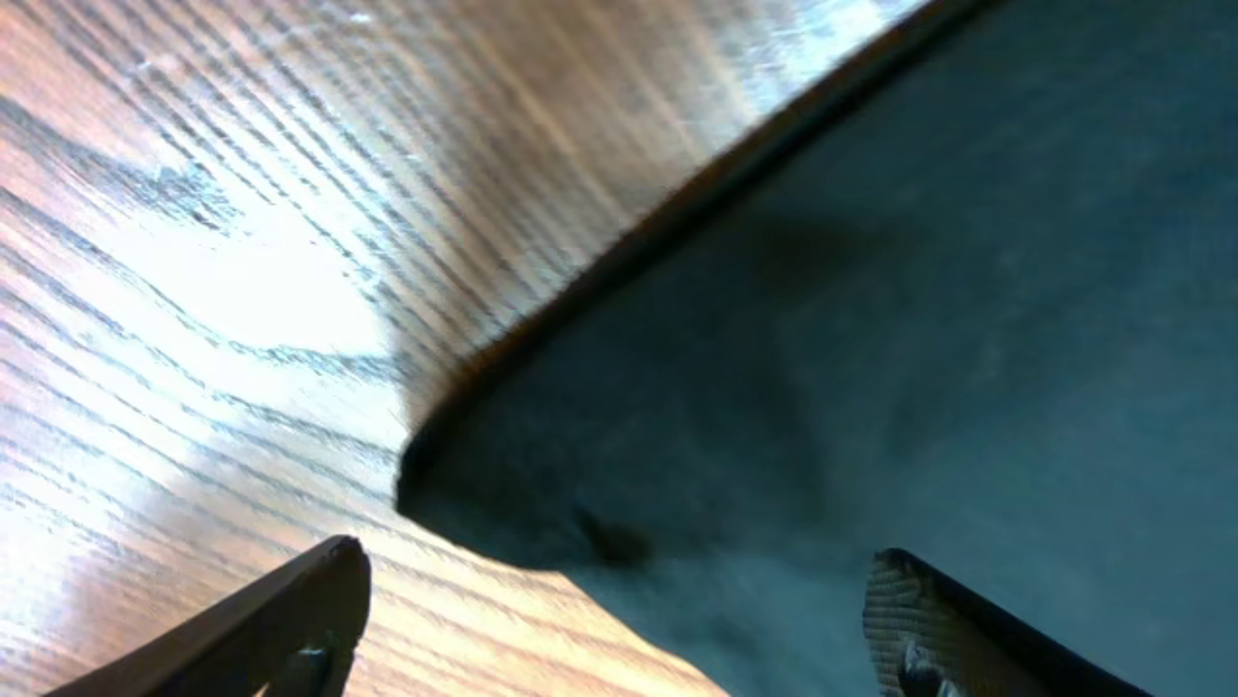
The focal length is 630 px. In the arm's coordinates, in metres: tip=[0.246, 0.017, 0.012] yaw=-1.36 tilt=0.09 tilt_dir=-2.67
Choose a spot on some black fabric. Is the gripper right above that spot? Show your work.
Black fabric: pixel (913, 366)
Where the gripper would land: (613, 474)
Error right in the picture ≈ 0.049 m
Error up in the picture ≈ 0.023 m
Picture right, in the arm's axes = (cos(yaw), sin(yaw)) = (cos(-1.36), sin(-1.36)) = (0.209, -0.978)
Picture up, in the arm's axes = (-sin(yaw), cos(yaw)) = (0.978, 0.209)
Move = error right * picture right + error up * picture up = 0.049 * (0.209, -0.978) + 0.023 * (0.978, 0.209) = (0.033, -0.043) m
Target = tip + move = (0.246, 0.017) + (0.033, -0.043) = (0.279, -0.026) m
Distance to move = sqrt(0.033^2 + (-0.043)^2) = 0.054 m
Lined up (within 0.02 m)? 0.054 >= 0.02, so no
